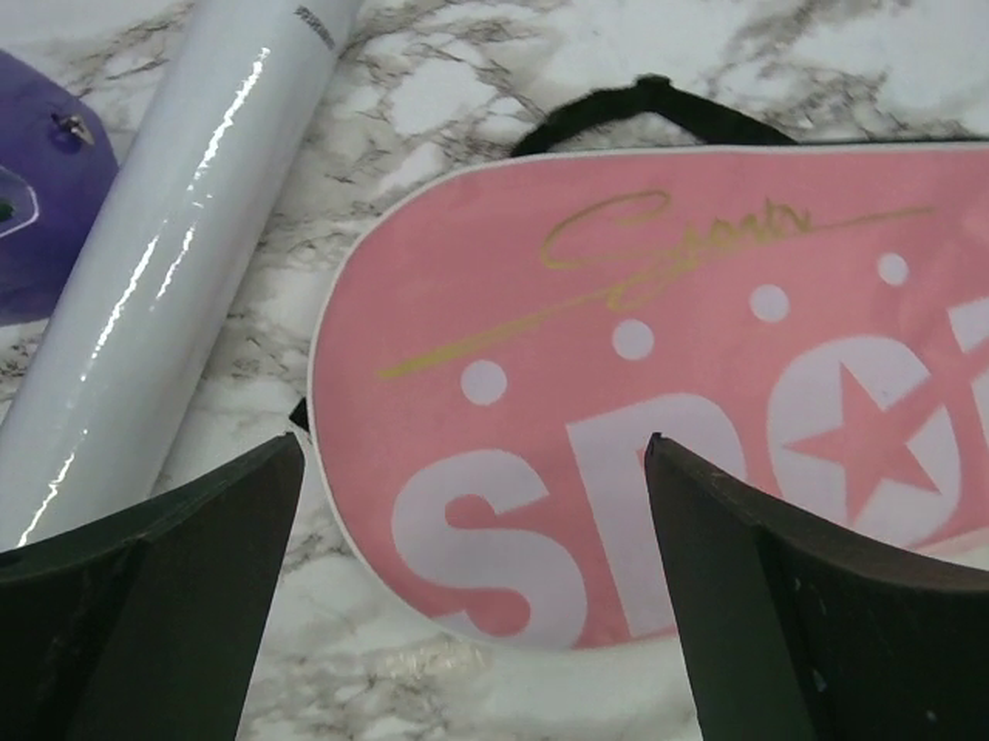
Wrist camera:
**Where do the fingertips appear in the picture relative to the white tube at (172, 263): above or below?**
below

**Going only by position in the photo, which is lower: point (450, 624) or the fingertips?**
point (450, 624)

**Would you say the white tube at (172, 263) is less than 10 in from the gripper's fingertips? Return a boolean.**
true

